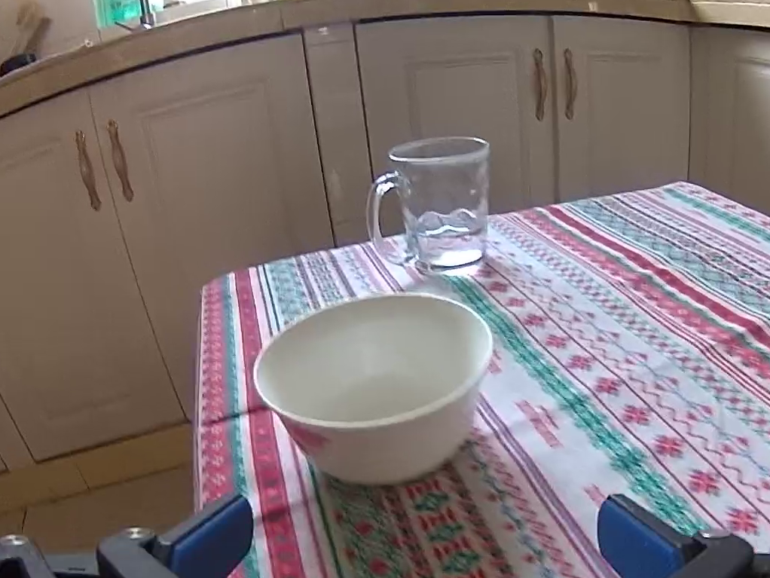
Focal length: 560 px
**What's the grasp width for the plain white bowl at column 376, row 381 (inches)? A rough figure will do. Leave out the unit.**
4

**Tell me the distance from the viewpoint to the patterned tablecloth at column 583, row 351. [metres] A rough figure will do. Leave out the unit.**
0.34

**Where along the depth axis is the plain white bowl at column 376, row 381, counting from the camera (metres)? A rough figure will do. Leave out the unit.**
0.30

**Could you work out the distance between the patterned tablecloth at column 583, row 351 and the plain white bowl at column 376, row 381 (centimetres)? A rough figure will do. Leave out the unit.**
13

